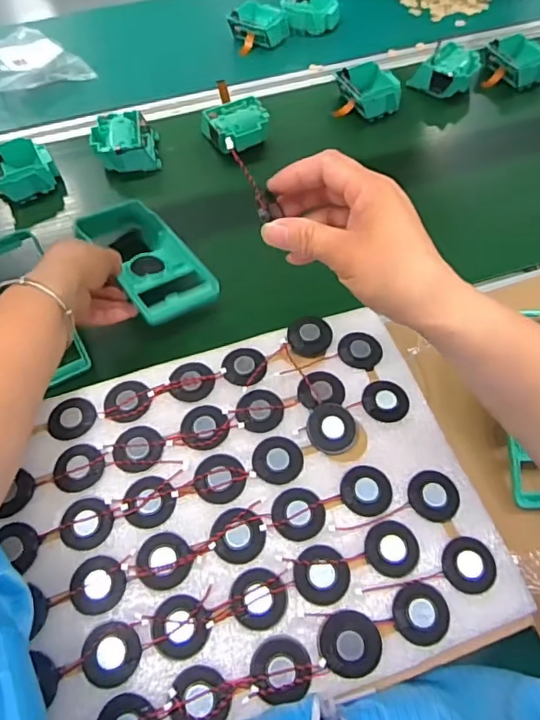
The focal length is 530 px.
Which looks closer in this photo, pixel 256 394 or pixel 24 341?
pixel 24 341

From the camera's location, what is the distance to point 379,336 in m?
0.425

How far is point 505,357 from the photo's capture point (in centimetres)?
28.6

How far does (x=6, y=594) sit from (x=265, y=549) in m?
0.148

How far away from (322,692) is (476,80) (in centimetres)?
83.8

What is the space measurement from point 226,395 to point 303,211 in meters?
0.142

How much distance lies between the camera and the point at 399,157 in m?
0.794

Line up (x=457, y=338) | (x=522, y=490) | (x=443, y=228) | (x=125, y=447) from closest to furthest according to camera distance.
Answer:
(x=457, y=338), (x=125, y=447), (x=522, y=490), (x=443, y=228)

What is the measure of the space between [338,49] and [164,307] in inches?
24.06

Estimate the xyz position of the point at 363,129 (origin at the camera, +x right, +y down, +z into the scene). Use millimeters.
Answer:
(135, -334, 772)

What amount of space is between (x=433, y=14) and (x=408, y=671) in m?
0.984

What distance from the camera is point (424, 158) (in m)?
0.790

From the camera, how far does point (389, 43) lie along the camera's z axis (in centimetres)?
86.5

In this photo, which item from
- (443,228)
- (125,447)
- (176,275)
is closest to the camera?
(125,447)

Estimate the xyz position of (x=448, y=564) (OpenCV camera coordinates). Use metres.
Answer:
(0.113, 0.129, 0.337)

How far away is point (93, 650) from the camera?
0.309 m

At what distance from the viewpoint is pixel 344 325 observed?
0.429 meters

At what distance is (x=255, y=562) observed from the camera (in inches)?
13.16

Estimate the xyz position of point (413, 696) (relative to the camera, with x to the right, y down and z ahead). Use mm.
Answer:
(79, 184, 292)

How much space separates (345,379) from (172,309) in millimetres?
194

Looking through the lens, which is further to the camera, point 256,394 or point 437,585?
point 256,394

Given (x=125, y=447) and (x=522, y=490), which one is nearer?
(x=125, y=447)

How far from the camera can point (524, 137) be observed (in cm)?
78.3
